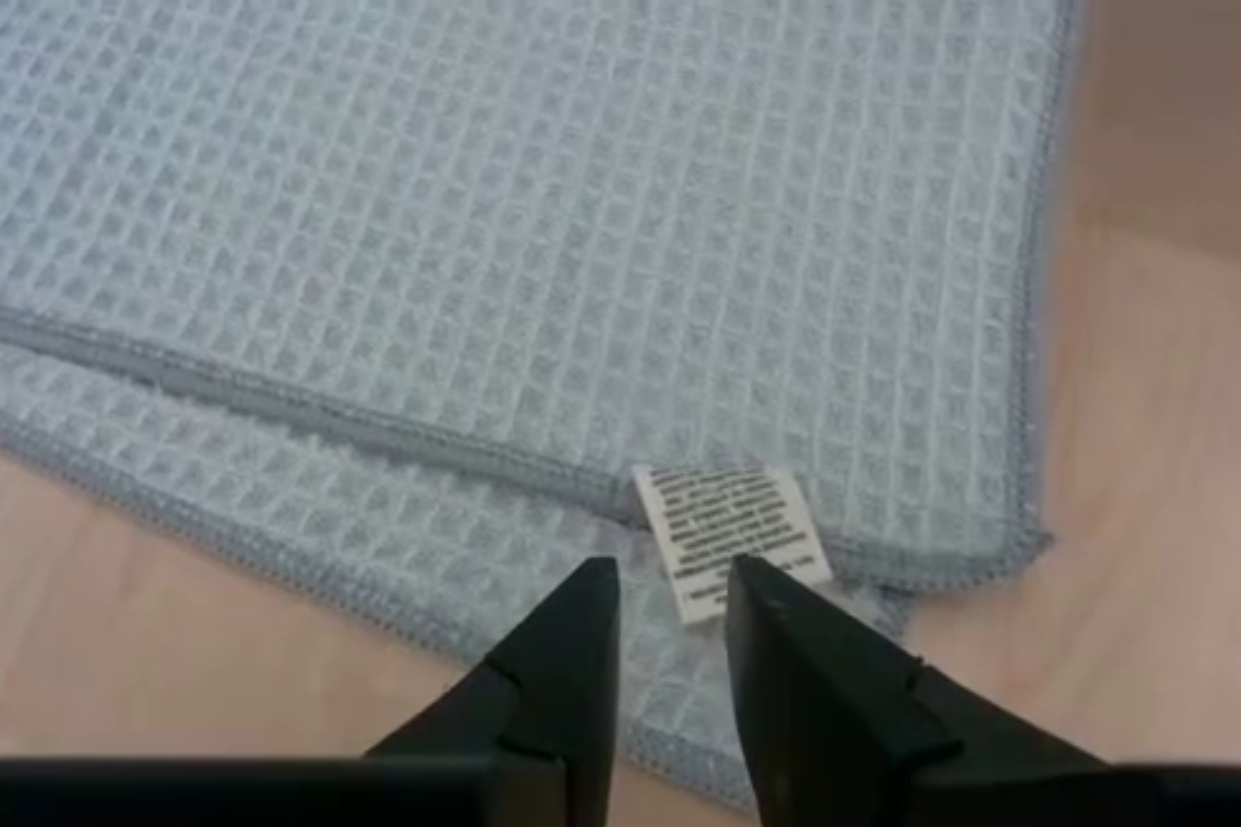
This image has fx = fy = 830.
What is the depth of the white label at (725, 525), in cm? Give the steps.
Actual size ≈ 2.9 cm
Opposite edges: (660, 547), (805, 499)
Size in the image = √((805 − 660)² + (547 − 499)²) = 153 px
Depth = focal length × actual size ÷ size in the image = 830 × 2.9 ÷ 153 = 15.7 cm
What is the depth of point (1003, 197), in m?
0.180
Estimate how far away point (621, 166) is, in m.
0.184
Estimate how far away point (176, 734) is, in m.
0.141
